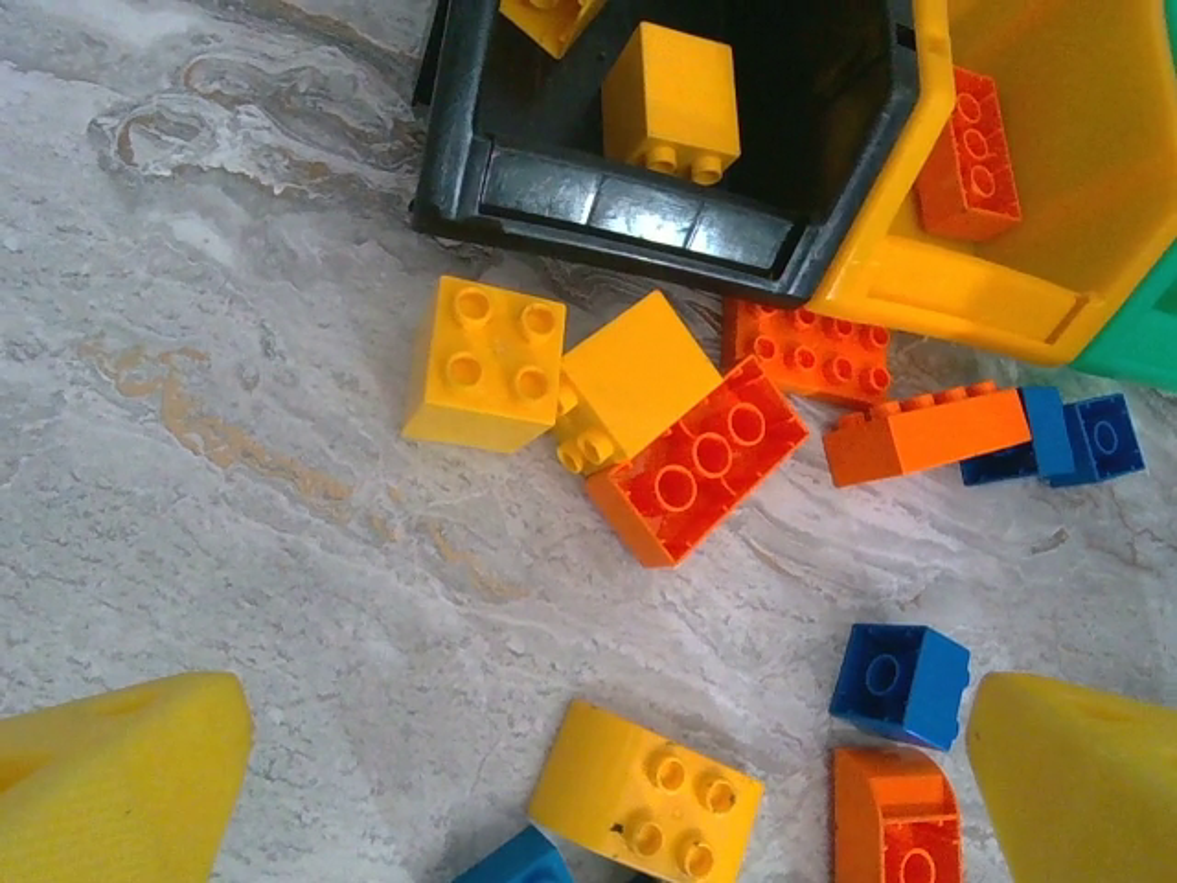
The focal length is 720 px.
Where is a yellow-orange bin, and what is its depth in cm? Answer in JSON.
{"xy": [1080, 68], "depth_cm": 26.5}
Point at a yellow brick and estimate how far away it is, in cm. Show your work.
Position in the image: (631, 795)
Endpoints: (549, 758), (746, 846)
Size in pixels = √((746 − 549)² + (846 − 758)²) = 216 px
True size ≈ 5.9 cm
Distance = focal length × true size / size in pixels = 720 × 5.9 / 216 = 19.7 cm
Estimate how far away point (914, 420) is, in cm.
22.9
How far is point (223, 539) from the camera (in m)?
0.174
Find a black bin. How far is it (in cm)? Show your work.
Position in the image: (517, 175)
Endpoints: (425, 152), (889, 152)
Size in pixels = 889 − 425 = 464 px
True size ≈ 12.2 cm
Distance = focal length × true size / size in pixels = 720 × 12.2 / 464 = 18.9 cm
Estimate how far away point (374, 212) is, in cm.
20.5
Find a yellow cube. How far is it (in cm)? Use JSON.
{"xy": [668, 100], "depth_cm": 21.1}
